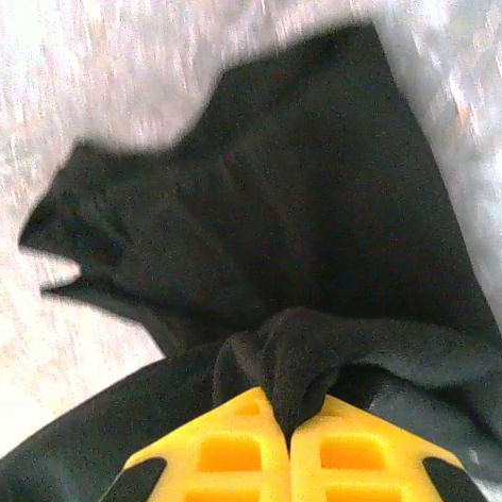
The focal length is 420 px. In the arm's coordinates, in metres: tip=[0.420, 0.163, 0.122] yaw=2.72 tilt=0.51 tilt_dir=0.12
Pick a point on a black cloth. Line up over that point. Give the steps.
Black cloth: pixel (283, 249)
Spot straight below the gripper: (404, 190)
Offset right in the picture ≈ -0.051 m
Offset up in the picture ≈ -0.044 m
Picture right, in the arm's axes = (cos(yaw), sin(yaw)) = (cos(2.72), sin(2.72)) = (-0.912, 0.409)
Picture up, in the arm's axes = (-sin(yaw), cos(yaw)) = (-0.409, -0.912)
Move = offset right × picture right + offset up × picture up = -0.051 × (-0.912, 0.409) + (-0.044) × (-0.409, -0.912) = (0.065, 0.019) m
Goal = tip + move = (0.420, 0.163) + (0.065, 0.019) = (0.485, 0.182) m
Length of the move = √(0.065² + 0.019²) = 0.068 m
Lined up before the move (within 0.02 m)? 0.068 ≥ 0.02, so no
